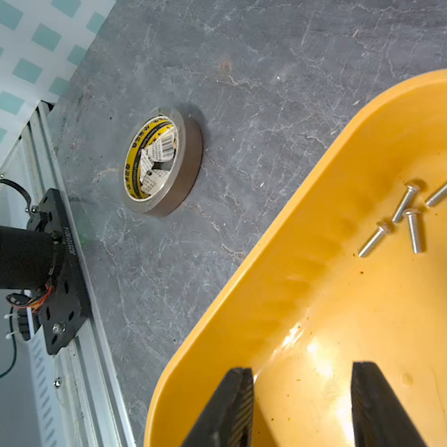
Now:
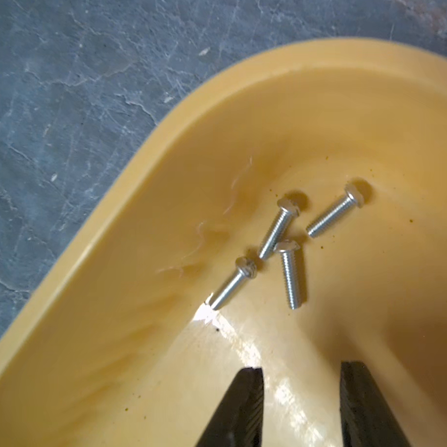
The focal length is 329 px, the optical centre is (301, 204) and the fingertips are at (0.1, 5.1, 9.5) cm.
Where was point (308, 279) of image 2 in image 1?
[427, 236]
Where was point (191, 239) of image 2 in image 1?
[348, 211]
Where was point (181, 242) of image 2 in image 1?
[342, 212]
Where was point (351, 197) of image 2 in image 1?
out of view
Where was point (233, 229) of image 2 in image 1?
[374, 204]
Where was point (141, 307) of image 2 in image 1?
[314, 255]
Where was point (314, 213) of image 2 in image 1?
[430, 191]
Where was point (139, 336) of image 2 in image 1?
[311, 274]
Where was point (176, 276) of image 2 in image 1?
[336, 235]
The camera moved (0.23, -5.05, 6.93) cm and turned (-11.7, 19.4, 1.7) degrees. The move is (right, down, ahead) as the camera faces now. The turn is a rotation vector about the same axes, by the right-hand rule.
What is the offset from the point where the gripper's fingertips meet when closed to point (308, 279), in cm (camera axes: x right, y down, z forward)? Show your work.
In image 1: (427, 236)
Lens distortion: small
With the camera's turn undone = (427, 236) rotated by (11.7, -19.4, -1.7) degrees = (310, 166)
Shift in y = 166 − 279 = -113 px
Pixels from centre = 166 − 204 = -38 px
Depth = (focal length × move down − pixels from centre × move ahead) / shift = (329 × (-5.05) − (-38) × 6.93) / (-113) = (-1661.45 − (-263.34)) / (-113) = -1398.11 / (-113) = 12.4 cm
Right of the camera ≈ 0.3 cm
Down from the camera ≈ 2.6 cm
From the fingertips = (right, down, depth) − fingertips = (0.3, 2.6, 12.4) − (0.1, 5.1, 9.5) = (0.2, -2.5, 2.9) cm
Between the fingers? no
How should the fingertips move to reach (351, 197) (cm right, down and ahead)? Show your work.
In image 1: out of view, so can't triangulate
Depth ≈ 11.9 cm
Right of the camera = (x − centre x) × depth / focal length = (351 − 301) × 11.9 / 329 = 1.8 cm
Down from the camera = (y − centre y) × depth / focal length = (197 − 204) × 11.9 / 329 = -0.3 cm
From the fingertips = (right, down, depth) − fingertips = (1.8, -0.3, 11.9) − (0.1, 5.1, 9.5) = (1.7, -5.4, 2.4) cm
Between the fingers? no
